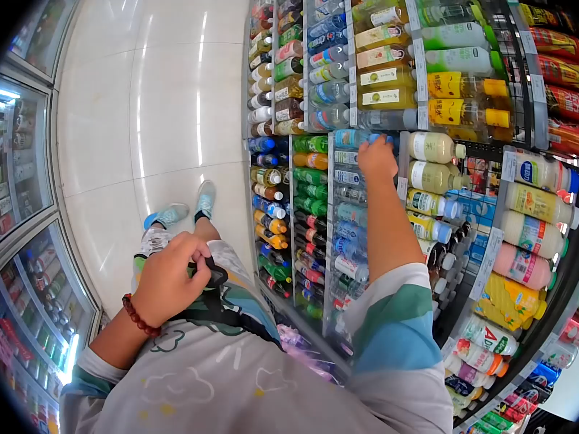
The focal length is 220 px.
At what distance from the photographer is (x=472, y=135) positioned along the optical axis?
0.38 meters

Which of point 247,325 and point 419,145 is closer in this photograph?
point 247,325

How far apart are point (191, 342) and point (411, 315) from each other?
0.29 meters

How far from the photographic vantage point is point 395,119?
50.2cm

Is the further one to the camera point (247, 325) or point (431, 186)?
point (431, 186)

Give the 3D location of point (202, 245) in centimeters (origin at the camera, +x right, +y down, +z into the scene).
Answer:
(-12.5, 4.1, 30.2)

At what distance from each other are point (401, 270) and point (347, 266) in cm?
46.3

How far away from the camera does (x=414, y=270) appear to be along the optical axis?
0.914ft

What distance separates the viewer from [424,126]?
15.15 inches

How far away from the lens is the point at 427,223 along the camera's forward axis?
1.444 ft

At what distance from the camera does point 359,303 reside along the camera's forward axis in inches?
12.63

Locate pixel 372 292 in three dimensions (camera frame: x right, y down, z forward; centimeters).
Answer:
(12.3, 11.4, 30.2)

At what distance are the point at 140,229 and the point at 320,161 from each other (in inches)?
41.40

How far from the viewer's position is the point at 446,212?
401mm

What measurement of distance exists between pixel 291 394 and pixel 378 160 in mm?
457

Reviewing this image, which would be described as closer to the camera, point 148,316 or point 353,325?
point 148,316

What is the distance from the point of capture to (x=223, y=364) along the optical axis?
23.0 centimetres

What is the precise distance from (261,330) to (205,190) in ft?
3.41

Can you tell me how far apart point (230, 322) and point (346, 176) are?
0.52 meters

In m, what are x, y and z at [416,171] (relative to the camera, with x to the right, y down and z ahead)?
(0.284, -0.102, 0.431)

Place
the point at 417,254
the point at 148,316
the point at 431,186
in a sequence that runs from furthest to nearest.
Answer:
the point at 431,186, the point at 417,254, the point at 148,316

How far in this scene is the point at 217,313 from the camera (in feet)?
1.05

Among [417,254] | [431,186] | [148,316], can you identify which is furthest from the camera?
[431,186]
